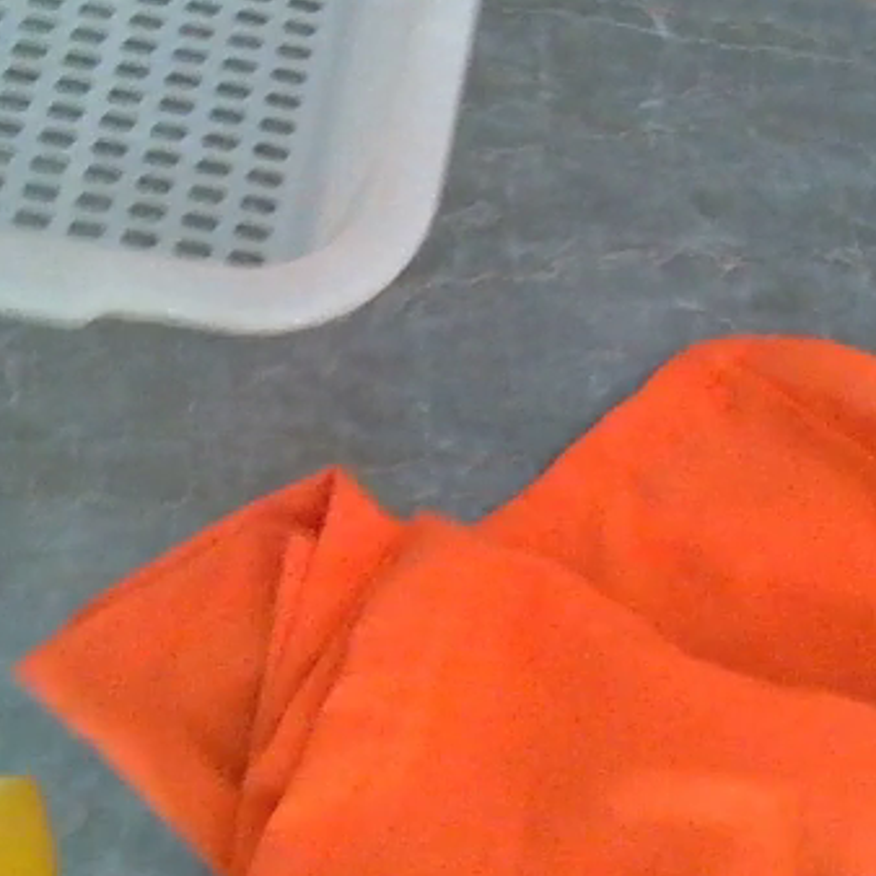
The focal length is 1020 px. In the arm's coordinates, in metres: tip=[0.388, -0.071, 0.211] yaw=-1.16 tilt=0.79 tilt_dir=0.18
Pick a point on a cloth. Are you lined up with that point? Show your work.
Cloth: pixel (680, 708)
Going straight down, the gripper lands at: (387, 777)
Offset right in the image ≈ 0.071 m
Offset up in the image ≈ 0.015 m
Image right, in the arm's axes = (cos(yaw), sin(yaw)) = (cos(-1.16), sin(-1.16)) = (0.399, -0.917)
Image up, in the arm's axes = (-sin(yaw), cos(yaw)) = (0.917, 0.399)
Move = offset right * image right + offset up * image up = 0.071 * (0.399, -0.917) + 0.015 * (0.917, 0.399) = (0.042, -0.059) m
New position = tip + move = (0.388, -0.071) + (0.042, -0.059) = (0.430, -0.130) m
Distance to move = sqrt(0.042^2 + (-0.059)^2) = 0.072 m
Lined up (within 0.02 m)? 0.072 >= 0.02, so no
